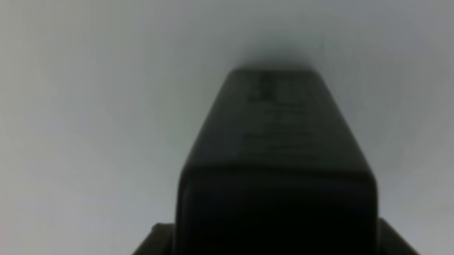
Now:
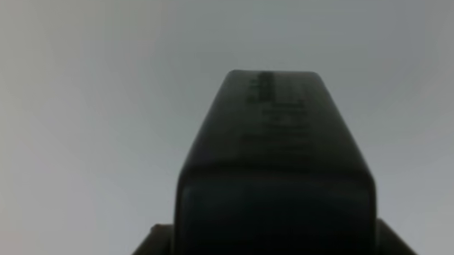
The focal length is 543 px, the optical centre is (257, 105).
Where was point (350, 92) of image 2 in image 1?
[417, 33]
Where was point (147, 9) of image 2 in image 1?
out of view
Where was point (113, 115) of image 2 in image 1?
[80, 63]
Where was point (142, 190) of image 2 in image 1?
[125, 165]
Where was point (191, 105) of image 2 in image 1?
[190, 50]
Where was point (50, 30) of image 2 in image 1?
out of view
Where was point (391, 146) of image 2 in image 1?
out of view
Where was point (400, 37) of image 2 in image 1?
out of view
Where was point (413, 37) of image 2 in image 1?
out of view
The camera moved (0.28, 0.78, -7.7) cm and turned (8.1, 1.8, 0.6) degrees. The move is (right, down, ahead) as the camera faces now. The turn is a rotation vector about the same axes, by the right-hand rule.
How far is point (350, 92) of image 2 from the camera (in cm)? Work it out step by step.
Match in image 1: (417, 33)
Lens distortion: small
Corrected for the turn = (417, 33) rotated by (-8.1, -1.8, -0.6) degrees = (397, 109)
Disparity in x = 397 − 350 = 47 px
Pixels from centre = 397 − 257 = 140 px
Depth = (focal length × move right − pixels from centre × move ahead) ÷ disparity = (543 × 0.28 − 140 × (-7.7)) ÷ 47 = (152.04 − (-1078)) ÷ 47 = 1230.04 ÷ 47 = 26.2 cm
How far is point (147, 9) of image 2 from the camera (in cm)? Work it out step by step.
Match in image 1: out of view, so can't triangulate
Estimated depth ≈ 25.4 cm
